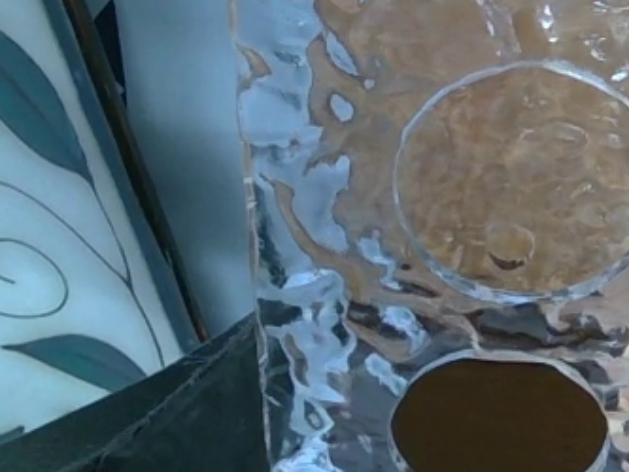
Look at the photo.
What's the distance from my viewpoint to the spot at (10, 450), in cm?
Approximately 9.2cm

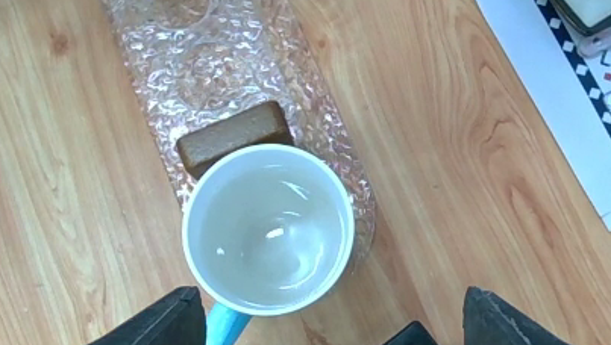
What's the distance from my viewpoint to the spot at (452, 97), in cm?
Approximately 43.4cm

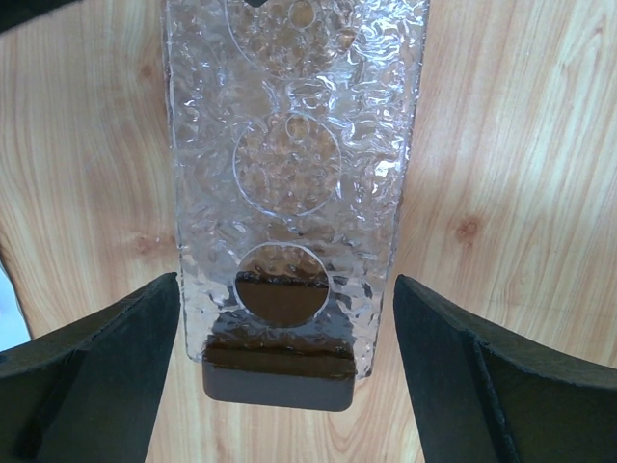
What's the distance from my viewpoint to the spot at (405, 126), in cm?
Approximately 13.1cm

